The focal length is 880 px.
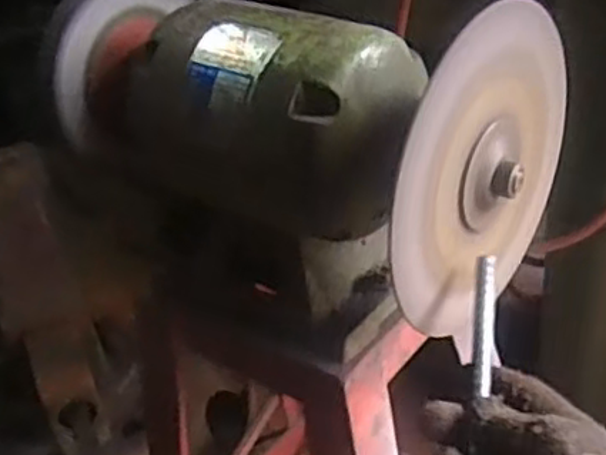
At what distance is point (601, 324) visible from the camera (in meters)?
1.108

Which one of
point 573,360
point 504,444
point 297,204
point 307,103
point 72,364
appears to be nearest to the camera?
point 504,444

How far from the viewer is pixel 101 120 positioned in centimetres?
73.3

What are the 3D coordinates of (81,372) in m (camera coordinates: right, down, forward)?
(-0.259, 0.171, 1.048)

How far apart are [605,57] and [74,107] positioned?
576mm

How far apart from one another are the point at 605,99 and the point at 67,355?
0.686 meters

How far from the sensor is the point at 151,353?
0.834m

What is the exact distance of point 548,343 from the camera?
1189 millimetres

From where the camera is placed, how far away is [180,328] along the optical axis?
79.5 cm

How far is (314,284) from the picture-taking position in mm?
666

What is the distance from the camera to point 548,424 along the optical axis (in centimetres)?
44.2

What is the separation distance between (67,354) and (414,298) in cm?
62.0

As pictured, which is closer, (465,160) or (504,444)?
(504,444)

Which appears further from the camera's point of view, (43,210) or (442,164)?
(43,210)

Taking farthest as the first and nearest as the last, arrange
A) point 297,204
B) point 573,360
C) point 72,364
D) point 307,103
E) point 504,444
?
point 573,360, point 72,364, point 297,204, point 307,103, point 504,444

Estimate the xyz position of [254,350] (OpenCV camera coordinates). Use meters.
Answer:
(-0.040, 0.103, 0.740)

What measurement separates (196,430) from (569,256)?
56.7 centimetres

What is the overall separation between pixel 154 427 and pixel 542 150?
0.465 m

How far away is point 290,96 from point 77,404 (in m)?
0.602

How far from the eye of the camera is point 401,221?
504mm

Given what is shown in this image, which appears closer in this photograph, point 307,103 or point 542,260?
point 307,103

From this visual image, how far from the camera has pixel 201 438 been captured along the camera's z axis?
1.249 meters

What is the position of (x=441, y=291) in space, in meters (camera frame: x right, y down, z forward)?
(0.091, 0.042, 0.572)
